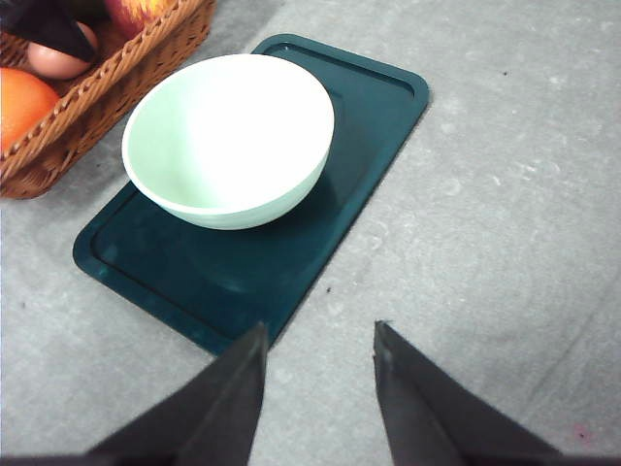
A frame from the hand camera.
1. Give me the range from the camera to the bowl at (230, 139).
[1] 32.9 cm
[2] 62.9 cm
1
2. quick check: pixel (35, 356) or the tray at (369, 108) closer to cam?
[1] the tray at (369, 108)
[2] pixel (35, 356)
2
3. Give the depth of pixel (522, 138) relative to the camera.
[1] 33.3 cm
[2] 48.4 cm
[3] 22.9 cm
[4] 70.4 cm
1
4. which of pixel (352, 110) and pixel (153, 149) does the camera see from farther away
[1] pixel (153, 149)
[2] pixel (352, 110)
2
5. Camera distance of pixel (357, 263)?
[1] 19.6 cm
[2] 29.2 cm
2
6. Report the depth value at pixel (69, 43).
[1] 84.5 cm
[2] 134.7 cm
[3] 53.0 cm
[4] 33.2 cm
4
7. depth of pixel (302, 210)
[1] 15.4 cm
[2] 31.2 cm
2
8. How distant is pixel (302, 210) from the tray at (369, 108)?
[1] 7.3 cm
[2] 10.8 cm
2
